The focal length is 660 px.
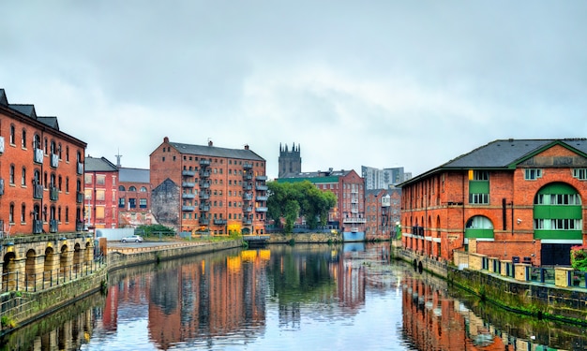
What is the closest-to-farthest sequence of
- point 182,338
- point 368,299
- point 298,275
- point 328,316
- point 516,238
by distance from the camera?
point 182,338 < point 328,316 < point 368,299 < point 516,238 < point 298,275

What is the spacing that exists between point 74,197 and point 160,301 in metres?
13.3

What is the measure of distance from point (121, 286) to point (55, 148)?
13813 millimetres

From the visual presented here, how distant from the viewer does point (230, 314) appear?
41781mm

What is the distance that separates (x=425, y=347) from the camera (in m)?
32.0

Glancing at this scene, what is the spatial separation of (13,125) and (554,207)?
43.8 metres

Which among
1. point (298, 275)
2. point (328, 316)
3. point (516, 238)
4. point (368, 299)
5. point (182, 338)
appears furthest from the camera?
point (298, 275)

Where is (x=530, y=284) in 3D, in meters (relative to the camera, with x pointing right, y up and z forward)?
(13.79, -6.34, 38.28)

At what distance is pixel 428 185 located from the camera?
70875mm

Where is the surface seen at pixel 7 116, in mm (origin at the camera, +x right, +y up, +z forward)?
(-16878, 3480, 38719)

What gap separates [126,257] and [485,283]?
4302 cm

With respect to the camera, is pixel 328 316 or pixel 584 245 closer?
pixel 328 316

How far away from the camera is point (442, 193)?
2443 inches

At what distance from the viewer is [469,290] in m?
49.8

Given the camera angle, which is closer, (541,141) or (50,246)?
(50,246)

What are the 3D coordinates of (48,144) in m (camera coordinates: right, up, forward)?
(-17.62, 2.22, 47.22)

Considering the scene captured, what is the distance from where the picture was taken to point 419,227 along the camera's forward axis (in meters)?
75.5

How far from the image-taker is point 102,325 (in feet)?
124

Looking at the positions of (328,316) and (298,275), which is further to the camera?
(298,275)

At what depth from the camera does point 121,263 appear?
238ft

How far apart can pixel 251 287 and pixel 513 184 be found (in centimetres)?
2477

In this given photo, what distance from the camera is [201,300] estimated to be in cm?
4831

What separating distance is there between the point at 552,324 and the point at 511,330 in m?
2.35
